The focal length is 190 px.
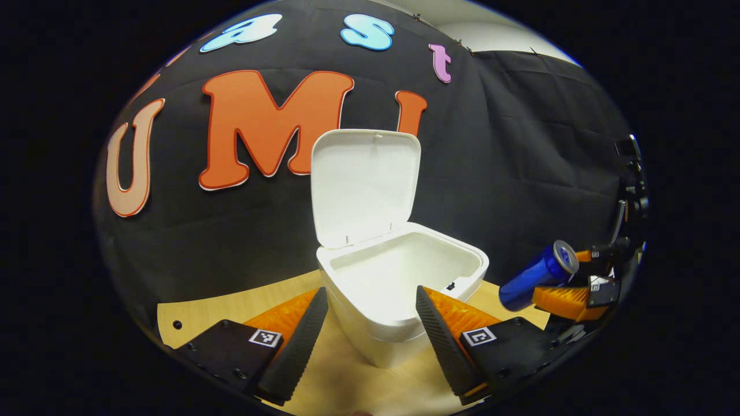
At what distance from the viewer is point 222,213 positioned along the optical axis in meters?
0.321

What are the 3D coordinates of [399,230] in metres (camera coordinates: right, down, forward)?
(0.055, 0.040, 0.350)

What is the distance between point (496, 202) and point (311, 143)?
2.774ft

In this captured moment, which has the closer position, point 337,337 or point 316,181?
point 316,181

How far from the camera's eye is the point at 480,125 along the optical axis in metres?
0.680

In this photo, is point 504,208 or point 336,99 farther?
point 504,208

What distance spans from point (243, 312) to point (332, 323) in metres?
0.266

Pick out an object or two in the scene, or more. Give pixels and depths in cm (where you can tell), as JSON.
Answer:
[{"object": "can", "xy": [538, 275]}, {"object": "wooden table", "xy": [231, 307], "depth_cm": 36.0}]

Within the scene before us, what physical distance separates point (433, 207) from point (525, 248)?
0.562 metres

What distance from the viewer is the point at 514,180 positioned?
2.186 ft

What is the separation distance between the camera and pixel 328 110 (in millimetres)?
384

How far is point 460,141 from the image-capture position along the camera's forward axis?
26.69 inches

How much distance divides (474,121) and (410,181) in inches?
26.37

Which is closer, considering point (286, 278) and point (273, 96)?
point (273, 96)

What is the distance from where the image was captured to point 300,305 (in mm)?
104

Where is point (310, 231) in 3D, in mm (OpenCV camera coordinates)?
(-170, 63, 503)

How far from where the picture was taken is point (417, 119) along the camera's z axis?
0.567m

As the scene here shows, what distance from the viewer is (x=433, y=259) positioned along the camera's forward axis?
0.314 meters
